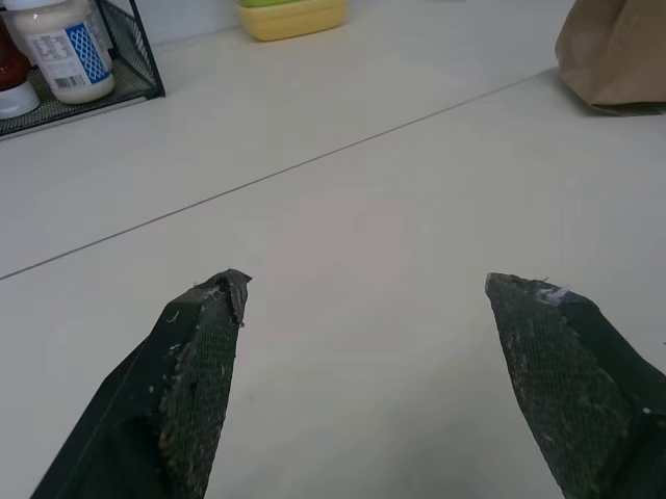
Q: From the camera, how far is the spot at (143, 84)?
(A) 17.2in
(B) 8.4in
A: (A) 17.2in
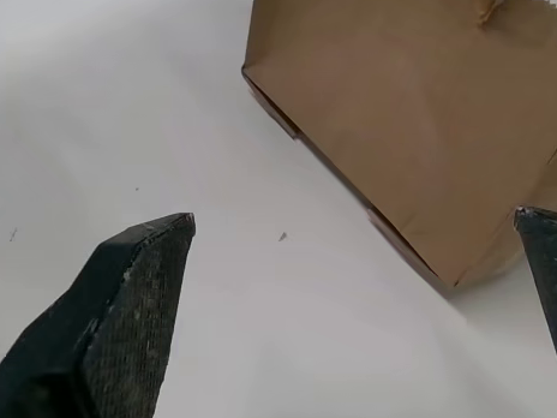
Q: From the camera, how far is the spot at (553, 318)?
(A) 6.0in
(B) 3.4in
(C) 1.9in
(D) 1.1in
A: (B) 3.4in
